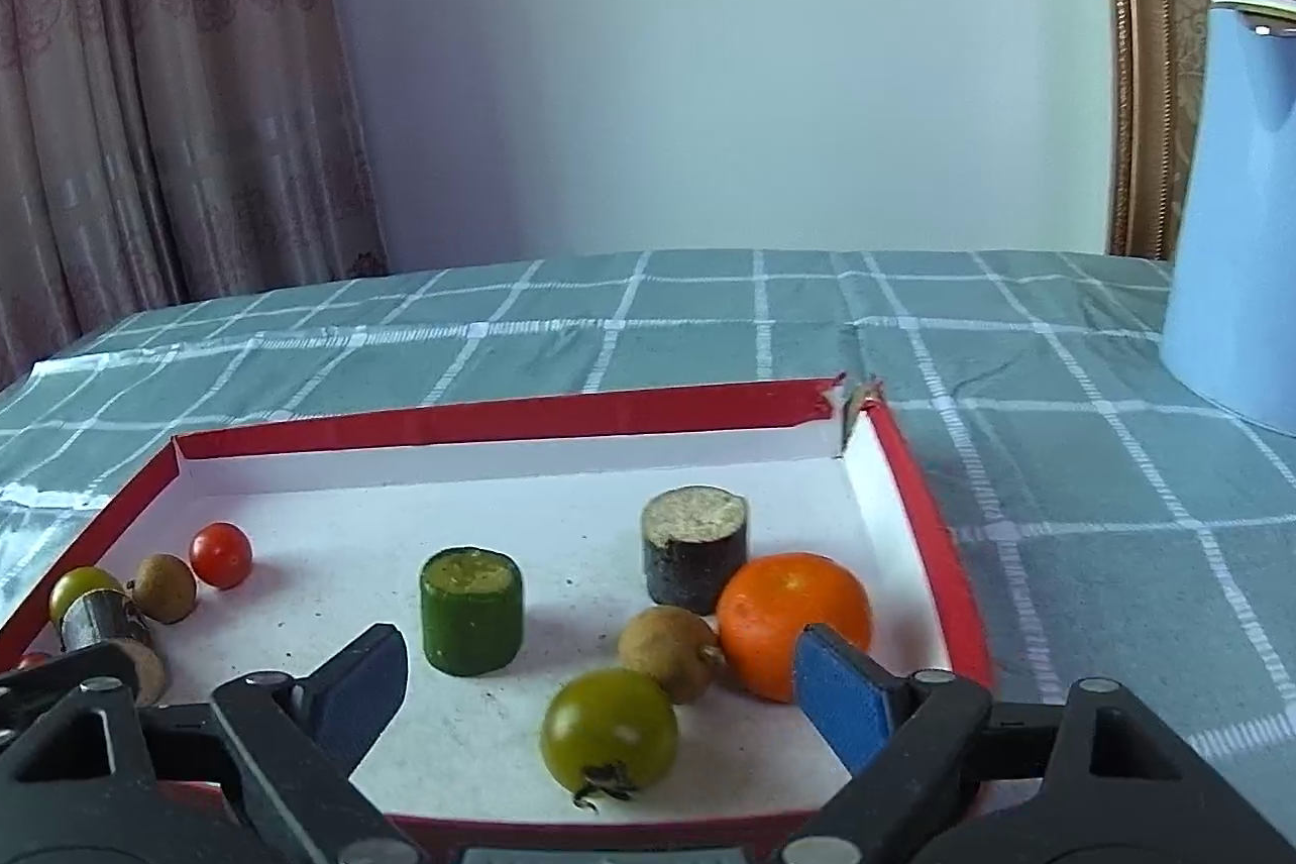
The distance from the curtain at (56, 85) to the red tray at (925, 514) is 1033 millimeters.
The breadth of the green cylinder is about 31 millimeters.
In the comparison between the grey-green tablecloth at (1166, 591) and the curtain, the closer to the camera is the grey-green tablecloth.
